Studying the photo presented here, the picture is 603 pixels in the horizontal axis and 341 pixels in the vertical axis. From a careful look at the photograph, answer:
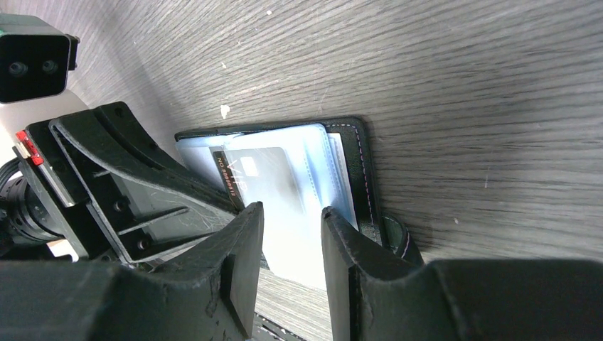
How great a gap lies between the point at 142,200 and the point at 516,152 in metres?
0.194

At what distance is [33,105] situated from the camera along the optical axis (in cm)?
19.4

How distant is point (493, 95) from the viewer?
0.087 meters

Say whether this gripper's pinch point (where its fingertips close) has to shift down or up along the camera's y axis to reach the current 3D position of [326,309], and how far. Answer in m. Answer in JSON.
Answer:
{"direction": "down", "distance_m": 0.072}

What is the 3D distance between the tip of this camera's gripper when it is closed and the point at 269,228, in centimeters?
3.5

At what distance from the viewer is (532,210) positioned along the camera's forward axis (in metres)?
0.093

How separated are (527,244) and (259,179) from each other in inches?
4.67

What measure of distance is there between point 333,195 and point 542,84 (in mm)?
83

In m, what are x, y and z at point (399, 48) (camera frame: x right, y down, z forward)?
(0.033, -0.040, 0.098)

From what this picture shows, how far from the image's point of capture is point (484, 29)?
3.21 inches

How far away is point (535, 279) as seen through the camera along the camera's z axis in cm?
3.3

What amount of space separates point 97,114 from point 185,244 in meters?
0.100

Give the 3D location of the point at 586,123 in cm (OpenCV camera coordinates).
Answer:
(7.3, -1.3, 7.7)

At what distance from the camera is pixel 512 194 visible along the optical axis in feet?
0.313

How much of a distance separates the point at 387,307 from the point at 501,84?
71 mm

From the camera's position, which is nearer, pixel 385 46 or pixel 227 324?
pixel 227 324

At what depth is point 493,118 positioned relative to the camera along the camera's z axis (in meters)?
0.090

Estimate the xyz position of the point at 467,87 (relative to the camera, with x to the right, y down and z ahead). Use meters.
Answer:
(0.050, -0.026, 0.090)

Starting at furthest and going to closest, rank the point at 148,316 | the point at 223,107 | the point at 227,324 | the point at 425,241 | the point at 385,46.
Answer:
the point at 223,107 → the point at 425,241 → the point at 385,46 → the point at 227,324 → the point at 148,316

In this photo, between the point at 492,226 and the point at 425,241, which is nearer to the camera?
the point at 492,226

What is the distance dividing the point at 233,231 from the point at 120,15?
194 mm

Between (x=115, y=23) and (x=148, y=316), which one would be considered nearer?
(x=148, y=316)

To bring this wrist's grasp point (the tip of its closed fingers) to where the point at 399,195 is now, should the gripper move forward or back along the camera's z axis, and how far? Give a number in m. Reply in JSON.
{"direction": "back", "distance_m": 0.026}

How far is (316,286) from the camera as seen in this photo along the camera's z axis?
18.0 centimetres

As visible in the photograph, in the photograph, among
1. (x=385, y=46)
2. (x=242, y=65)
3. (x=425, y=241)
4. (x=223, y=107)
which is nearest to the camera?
(x=385, y=46)

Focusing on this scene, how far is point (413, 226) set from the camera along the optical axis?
126 mm

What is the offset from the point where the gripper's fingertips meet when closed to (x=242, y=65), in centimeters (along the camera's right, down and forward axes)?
(-2.4, -7.2, 0.1)
